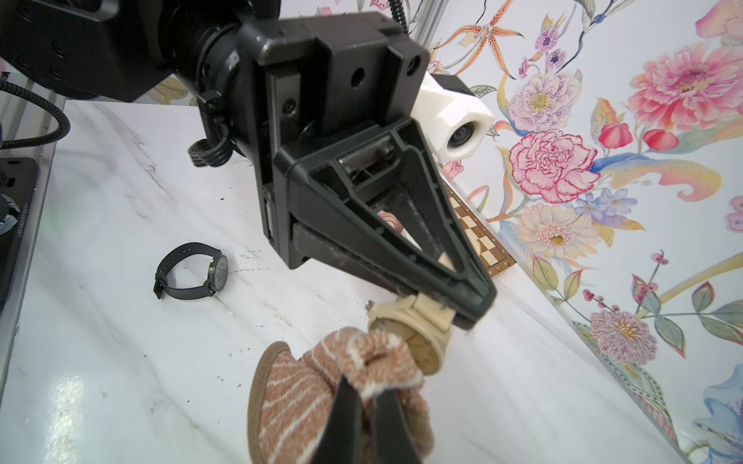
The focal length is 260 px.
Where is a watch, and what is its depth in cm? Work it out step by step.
Pixel: (215, 281)
Edges: (190, 299), (192, 242)
Span in the image = sqrt((192 - 190)^2 + (299 - 242)^2) = 57 px
Real span: about 7.0 cm
Distance from the camera = focal length * real span / span in the image = 260 * 7.0 / 57 = 31.9 cm
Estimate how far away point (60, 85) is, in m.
0.108
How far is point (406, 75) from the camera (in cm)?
9.7
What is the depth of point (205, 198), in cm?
39.8
